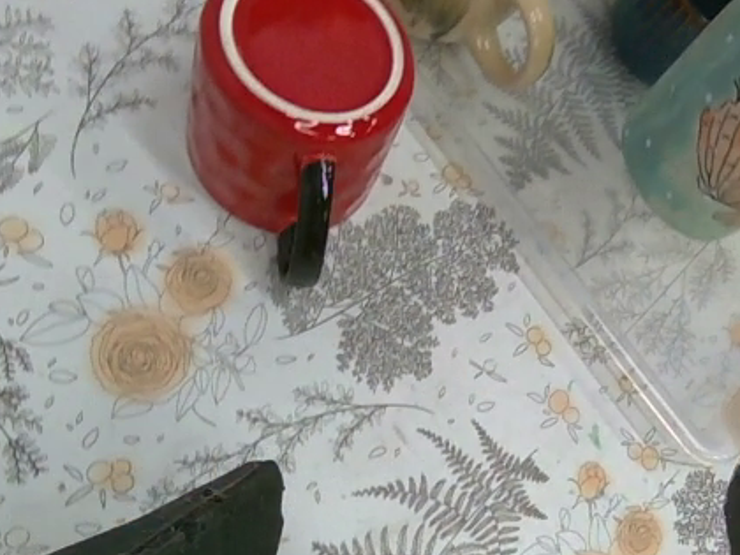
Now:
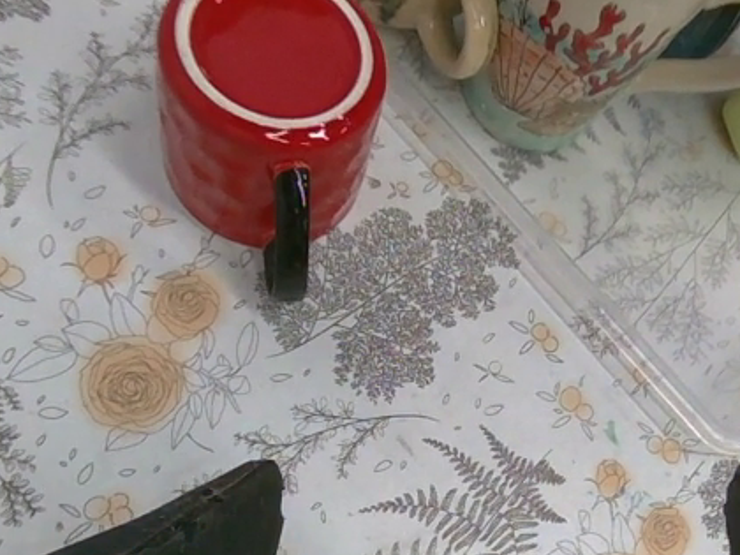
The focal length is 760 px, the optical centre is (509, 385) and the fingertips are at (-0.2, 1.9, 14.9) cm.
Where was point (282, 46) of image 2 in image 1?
[319, 43]
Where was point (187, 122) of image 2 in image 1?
[221, 106]
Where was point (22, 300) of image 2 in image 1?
[39, 264]
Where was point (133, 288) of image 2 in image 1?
[148, 261]
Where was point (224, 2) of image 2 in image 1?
out of view
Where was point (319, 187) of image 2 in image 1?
[341, 180]
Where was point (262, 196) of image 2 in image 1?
[284, 183]
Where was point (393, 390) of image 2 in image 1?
[392, 380]
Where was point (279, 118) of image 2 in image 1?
[310, 111]
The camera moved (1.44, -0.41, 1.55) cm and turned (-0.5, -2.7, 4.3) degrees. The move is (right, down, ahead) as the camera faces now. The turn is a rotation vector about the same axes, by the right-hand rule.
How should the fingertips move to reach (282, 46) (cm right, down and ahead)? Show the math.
In image 1: (319, 43)
Lens distortion: small
Without the rotation = (319, 43) rotated by (0.5, 2.7, -4.3) degrees = (331, 53)
Shift in x = 331 - 282 = 49 px
Pixels from centre = 331 - 509 = -178 px
Depth = (focal length · move right - pixels from centre · move ahead) / shift = (760 · 1.44 - (-178) · 1.55) / 49 = (1094.4 - (-275.9)) / 49 = 1370.3 / 49 = 28.0 cm
Right of the camera = (x - centre x) · depth / focal length = (282 - 509) · 28.0 / 760 = -8.4 cm
Down from the camera = (y - centre y) · depth / focal length = (46 - 385) · 28.0 / 760 = -12.5 cm
Offset = (right, down, depth) - fingertips = (-8.4, -12.5, 28.0) - (-0.2, 1.9, 14.9) = (-8.2, -14.4, 13.1) cm
Would the fingertips close on that exact spot? no
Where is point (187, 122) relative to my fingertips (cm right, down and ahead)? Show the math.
In image 1: (221, 106)
Lens distortion: small
Without the rotation = (221, 106) rotated by (0.5, 2.7, -4.3) degrees = (241, 124)
Shift in x = 241 - 187 = 54 px
Pixels from centre = 241 - 509 = -268 px
Depth = (focal length · move right - pixels from centre · move ahead) / shift = (760 · 1.44 - (-268) · 1.55) / 54 = (1094.4 - (-415.4)) / 54 = 1509.8 / 54 = 28.0 cm
Right of the camera = (x - centre x) · depth / focal length = (187 - 509) · 28.0 / 760 = -11.9 cm
Down from the camera = (y - centre y) · depth / focal length = (122 - 385) · 28.0 / 760 = -9.7 cm
Offset = (right, down, depth) - fingertips = (-11.9, -9.7, 28.0) - (-0.2, 1.9, 14.9) = (-11.7, -11.6, 13.1) cm
Would the fingertips close on that exact spot? no
